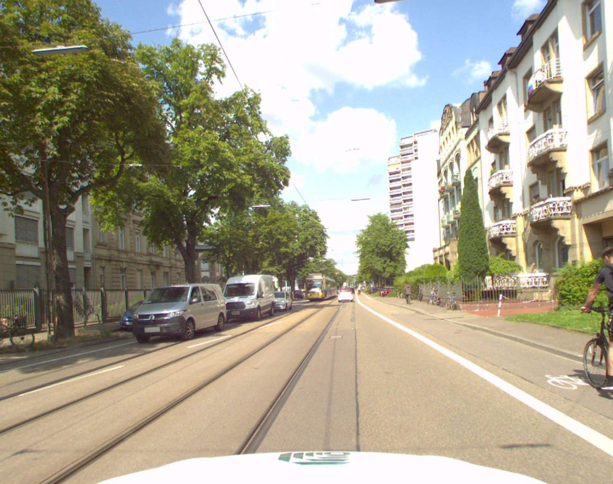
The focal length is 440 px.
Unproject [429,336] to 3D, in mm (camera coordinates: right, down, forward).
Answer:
(3546, 2737, 12557)

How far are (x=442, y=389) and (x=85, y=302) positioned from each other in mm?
22713

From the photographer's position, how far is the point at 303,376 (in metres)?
7.30

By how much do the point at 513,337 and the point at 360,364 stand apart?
18.7ft

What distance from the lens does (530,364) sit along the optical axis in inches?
315

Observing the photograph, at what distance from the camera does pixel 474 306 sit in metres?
21.9

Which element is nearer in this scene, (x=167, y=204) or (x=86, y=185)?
(x=86, y=185)

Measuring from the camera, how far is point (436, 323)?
16883 mm

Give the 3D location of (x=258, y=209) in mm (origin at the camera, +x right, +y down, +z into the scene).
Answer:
(-4872, -3071, 44575)

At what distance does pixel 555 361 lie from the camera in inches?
326

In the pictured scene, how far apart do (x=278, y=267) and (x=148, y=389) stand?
183 ft

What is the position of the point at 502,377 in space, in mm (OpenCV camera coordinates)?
(3160, 2177, 6935)

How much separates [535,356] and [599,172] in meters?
16.2

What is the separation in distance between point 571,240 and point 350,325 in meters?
13.2

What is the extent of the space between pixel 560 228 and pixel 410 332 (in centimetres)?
1347

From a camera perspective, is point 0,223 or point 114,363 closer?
point 114,363

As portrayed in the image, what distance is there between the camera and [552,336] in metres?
11.0

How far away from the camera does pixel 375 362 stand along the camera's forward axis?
861 centimetres

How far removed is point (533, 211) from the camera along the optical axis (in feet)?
81.2

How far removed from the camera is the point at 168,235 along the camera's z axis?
86.2 feet

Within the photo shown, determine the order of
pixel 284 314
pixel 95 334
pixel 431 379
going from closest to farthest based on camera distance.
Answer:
pixel 431 379
pixel 95 334
pixel 284 314

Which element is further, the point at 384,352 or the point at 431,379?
the point at 384,352

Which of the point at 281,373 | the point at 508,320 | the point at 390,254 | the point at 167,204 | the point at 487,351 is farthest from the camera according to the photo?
the point at 390,254
